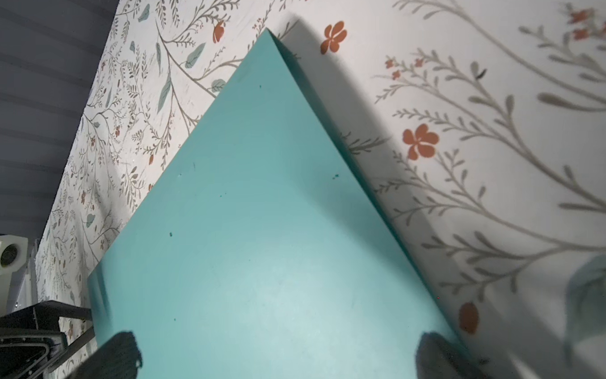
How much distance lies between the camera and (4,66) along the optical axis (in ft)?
1.29

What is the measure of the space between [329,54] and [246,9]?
0.306ft

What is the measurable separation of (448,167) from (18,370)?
14.28 inches

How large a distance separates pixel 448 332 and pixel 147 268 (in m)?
0.21

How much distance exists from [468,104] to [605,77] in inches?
1.41

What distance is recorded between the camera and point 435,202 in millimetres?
125

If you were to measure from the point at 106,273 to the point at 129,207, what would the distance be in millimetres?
63

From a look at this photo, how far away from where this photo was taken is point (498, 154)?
0.372ft

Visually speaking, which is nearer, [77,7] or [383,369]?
[383,369]

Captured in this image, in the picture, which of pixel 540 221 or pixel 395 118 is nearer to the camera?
pixel 540 221

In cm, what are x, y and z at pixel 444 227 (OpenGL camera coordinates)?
(5.4, -1.3, -12.2)

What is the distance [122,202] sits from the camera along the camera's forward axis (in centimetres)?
31.5

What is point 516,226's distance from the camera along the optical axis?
10.9 centimetres

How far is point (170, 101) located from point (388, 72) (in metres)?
0.21

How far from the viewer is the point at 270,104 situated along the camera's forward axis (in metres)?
0.17

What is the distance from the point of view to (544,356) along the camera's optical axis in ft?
0.33

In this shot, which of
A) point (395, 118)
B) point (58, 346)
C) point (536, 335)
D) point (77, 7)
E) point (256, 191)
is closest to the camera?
point (536, 335)

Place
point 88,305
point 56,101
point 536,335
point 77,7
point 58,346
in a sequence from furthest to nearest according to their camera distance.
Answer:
1. point 56,101
2. point 77,7
3. point 88,305
4. point 58,346
5. point 536,335

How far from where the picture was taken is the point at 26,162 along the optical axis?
48.4 cm

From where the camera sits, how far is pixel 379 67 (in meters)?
0.14

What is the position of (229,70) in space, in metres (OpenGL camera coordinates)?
(-0.055, 0.083, -0.217)

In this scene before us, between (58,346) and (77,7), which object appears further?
(77,7)

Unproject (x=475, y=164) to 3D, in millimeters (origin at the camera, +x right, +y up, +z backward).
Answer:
(63, 9, -117)
